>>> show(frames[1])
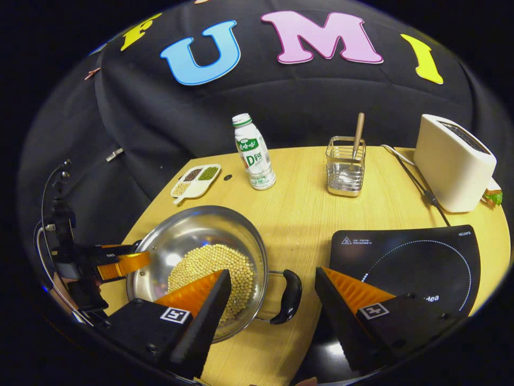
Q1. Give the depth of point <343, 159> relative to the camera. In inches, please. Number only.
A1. 11

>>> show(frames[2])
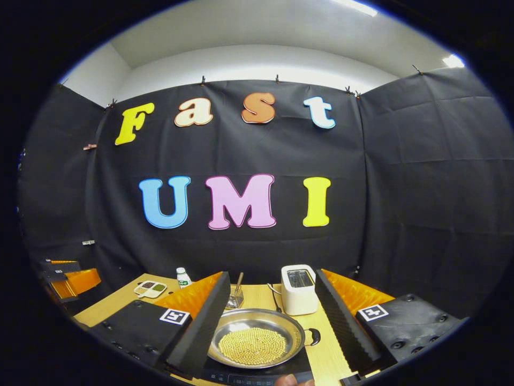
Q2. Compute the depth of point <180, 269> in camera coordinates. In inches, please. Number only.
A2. 24

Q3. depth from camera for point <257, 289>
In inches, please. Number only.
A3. 28

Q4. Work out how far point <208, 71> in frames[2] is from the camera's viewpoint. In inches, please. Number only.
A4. 43

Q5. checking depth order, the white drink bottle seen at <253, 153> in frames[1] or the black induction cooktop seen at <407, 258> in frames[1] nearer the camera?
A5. black induction cooktop

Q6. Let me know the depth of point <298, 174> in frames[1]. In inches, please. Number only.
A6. 17

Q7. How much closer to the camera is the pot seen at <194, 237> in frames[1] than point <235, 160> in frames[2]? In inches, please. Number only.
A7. 26

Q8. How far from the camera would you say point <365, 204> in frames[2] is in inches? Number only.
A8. 38

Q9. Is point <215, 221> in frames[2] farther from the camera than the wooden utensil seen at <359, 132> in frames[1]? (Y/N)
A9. Y

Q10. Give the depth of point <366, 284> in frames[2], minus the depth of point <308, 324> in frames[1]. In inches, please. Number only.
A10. 26

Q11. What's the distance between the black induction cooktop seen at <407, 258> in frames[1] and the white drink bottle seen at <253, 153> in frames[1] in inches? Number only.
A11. 14

